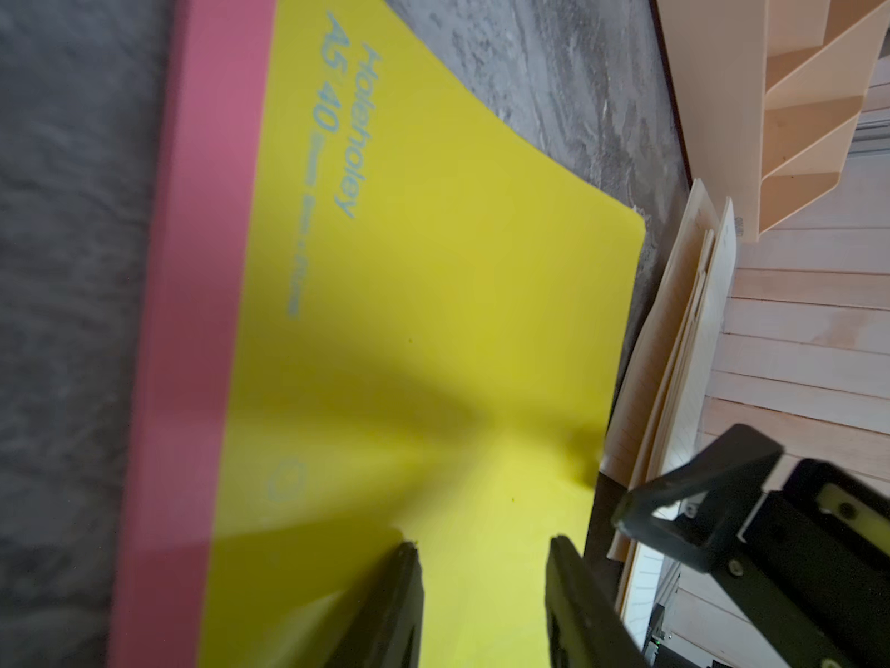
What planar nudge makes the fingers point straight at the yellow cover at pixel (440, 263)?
1.1 cm to the left, 6.2 cm up.

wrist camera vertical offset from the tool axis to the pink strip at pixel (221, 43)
10.0 cm up.

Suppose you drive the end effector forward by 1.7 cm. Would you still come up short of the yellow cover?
Yep.

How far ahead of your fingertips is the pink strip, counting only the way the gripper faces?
0.5 cm.

